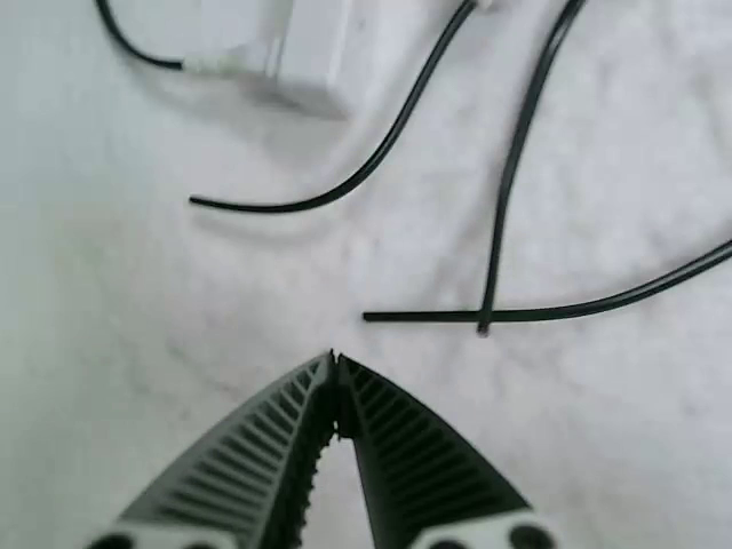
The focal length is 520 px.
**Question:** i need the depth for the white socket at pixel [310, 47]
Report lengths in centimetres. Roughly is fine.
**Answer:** Approximately 16 centimetres.

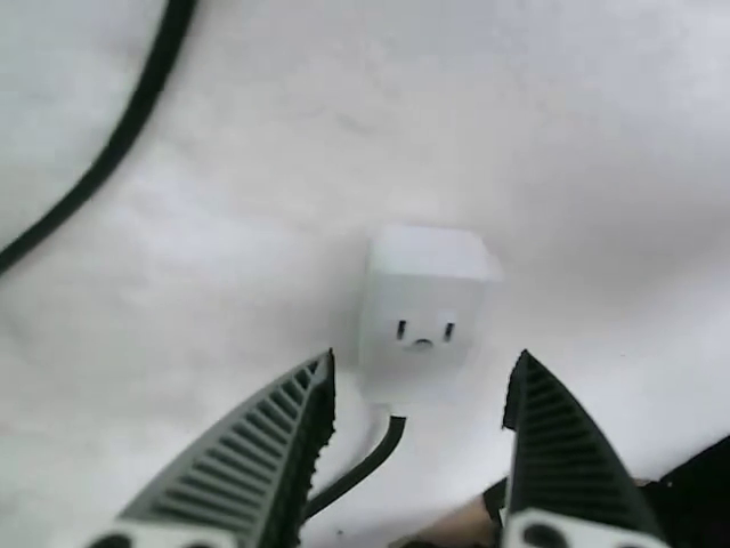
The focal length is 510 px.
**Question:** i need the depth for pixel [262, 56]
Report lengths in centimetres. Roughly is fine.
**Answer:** Approximately 11 centimetres.

